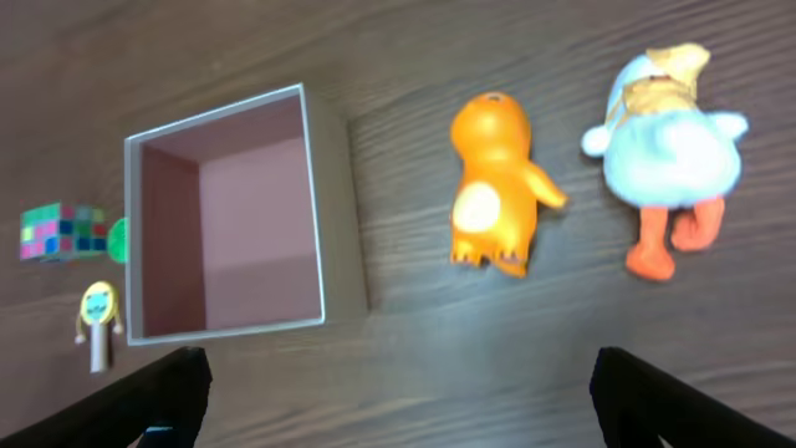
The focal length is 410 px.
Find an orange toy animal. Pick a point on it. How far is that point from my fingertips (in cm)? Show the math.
Where the fingertips would meet: pixel (393, 370), depth ≈ 9.5 cm
Orange toy animal: pixel (504, 184), depth ≈ 29.8 cm
Forward = object depth - fingertip depth = 29.8 - 9.5 = 20.3 cm
Right of the fingertips ≈ 8.1 cm
Down from the fingertips ≈ -6.3 cm
Total distance = √(forward² + right² + down²) = √(20.3² + 8.1² + (-6.3)²) = 22.7 cm
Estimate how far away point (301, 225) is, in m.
0.414
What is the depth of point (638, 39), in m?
0.340
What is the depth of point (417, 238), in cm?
37.6
